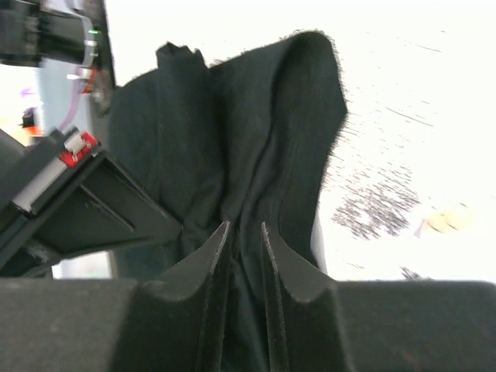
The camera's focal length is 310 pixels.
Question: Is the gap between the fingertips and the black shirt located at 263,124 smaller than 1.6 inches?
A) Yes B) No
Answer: B)

